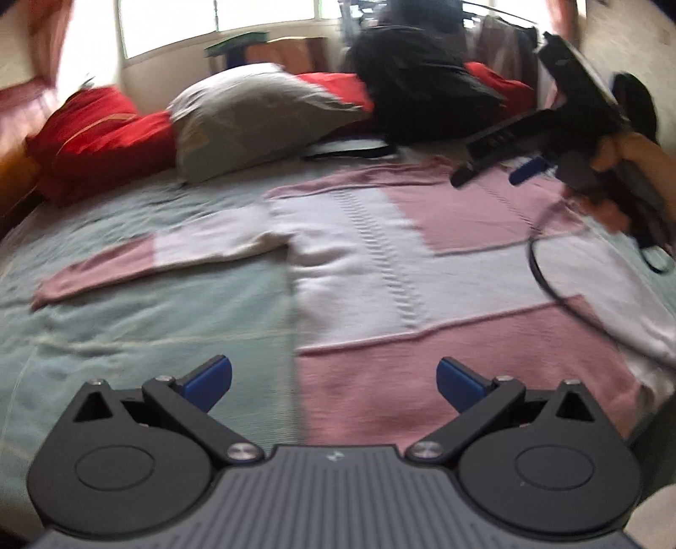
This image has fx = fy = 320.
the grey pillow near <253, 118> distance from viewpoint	61.4 centimeters
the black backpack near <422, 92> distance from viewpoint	57.4 centimeters
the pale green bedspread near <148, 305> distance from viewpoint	29.8 centimeters
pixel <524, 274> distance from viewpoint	29.5 centimeters
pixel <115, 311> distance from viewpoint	29.2 centimeters
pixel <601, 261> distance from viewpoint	30.1 centimeters
